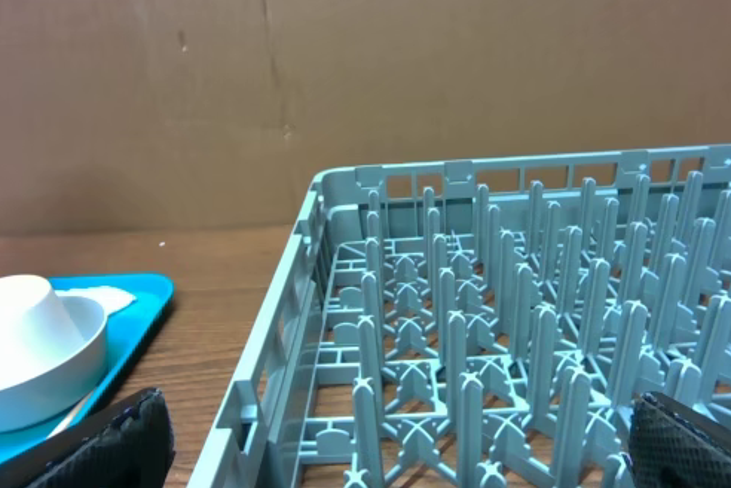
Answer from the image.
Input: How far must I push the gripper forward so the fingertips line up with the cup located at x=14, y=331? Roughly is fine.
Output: 20 centimeters along the approach axis.
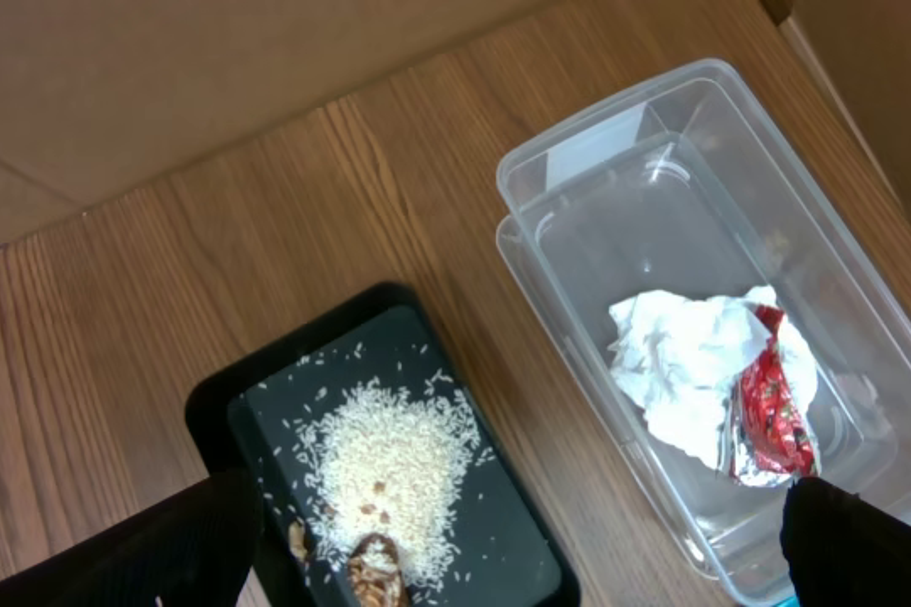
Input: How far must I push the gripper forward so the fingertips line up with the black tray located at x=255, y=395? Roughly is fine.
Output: 28 centimeters along the approach axis.
